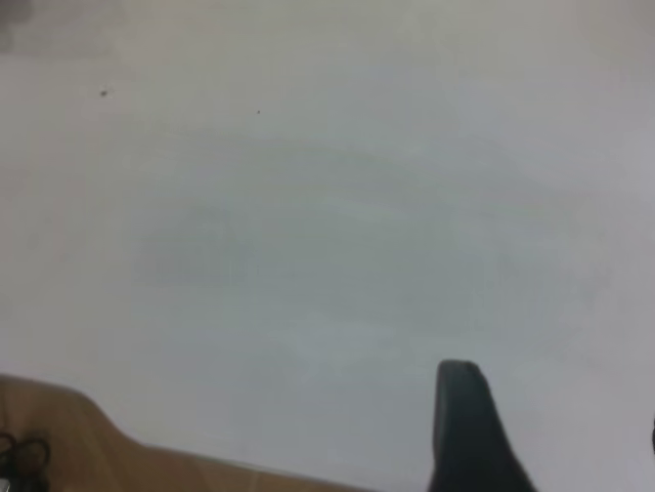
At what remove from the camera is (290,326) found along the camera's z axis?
17.53 inches

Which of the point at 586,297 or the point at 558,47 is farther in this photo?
the point at 558,47

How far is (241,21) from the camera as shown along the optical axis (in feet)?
1.88

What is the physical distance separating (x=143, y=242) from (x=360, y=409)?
0.671 feet

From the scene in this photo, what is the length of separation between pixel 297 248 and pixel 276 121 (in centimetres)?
12.0

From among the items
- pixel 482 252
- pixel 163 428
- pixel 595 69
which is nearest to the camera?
pixel 163 428

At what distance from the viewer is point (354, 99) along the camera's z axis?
534 millimetres

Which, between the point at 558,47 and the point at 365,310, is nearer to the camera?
the point at 365,310

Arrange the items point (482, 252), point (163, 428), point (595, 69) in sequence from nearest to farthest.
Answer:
1. point (163, 428)
2. point (482, 252)
3. point (595, 69)

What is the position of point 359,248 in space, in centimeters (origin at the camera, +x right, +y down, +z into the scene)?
(2.9, -0.2, 47.2)

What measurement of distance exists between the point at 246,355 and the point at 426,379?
0.413 feet

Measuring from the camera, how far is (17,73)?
1.789 ft

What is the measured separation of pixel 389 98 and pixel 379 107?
1.3 cm

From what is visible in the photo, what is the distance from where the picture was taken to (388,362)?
434mm

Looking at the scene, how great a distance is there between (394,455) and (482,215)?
0.638 feet

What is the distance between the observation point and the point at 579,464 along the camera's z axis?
1.326 ft

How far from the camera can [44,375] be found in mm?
430

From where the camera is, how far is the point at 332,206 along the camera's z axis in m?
0.49

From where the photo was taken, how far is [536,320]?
1.466 feet

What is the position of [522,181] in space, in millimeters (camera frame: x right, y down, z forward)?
(159, -55, 498)

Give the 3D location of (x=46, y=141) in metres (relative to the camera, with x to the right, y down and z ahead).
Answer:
(-0.225, -0.089, 0.514)

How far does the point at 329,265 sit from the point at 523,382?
15.9 centimetres

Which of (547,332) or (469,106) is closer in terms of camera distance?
(547,332)
